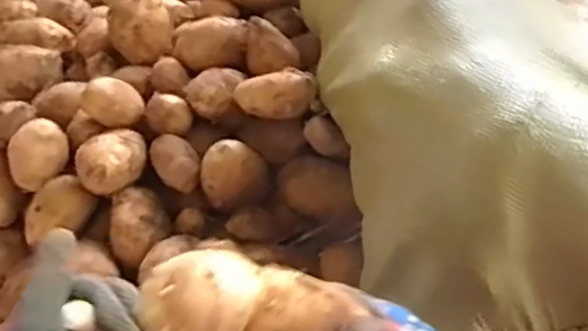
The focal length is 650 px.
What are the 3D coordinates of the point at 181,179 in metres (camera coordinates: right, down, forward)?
(-0.109, 0.014, 0.701)

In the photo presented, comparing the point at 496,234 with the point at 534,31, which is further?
the point at 534,31

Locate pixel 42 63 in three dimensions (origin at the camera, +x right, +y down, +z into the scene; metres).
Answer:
(-0.275, -0.116, 0.810)

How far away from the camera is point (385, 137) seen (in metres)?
0.571

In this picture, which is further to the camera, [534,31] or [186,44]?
[186,44]

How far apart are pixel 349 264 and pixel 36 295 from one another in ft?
1.079

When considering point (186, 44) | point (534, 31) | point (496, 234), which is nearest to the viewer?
point (496, 234)

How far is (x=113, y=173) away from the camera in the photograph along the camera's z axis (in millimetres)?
701

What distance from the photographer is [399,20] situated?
2.014 ft

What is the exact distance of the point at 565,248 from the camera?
0.501 metres

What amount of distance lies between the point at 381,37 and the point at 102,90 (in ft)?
0.998

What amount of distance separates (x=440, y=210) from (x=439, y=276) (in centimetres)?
5.6

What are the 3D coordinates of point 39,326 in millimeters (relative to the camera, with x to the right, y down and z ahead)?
(-153, 100, 443)

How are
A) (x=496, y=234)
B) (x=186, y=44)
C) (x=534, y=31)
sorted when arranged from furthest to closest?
(x=186, y=44) > (x=534, y=31) > (x=496, y=234)

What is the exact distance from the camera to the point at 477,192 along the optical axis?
1.658ft

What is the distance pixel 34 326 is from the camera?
1.450 feet

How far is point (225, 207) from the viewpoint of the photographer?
0.719 m

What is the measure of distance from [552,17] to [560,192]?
0.615 feet

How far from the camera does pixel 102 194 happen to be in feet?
2.318

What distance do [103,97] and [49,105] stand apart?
0.102 m

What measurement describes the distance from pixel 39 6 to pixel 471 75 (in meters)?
0.661

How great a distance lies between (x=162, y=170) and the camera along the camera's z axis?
2.311 ft
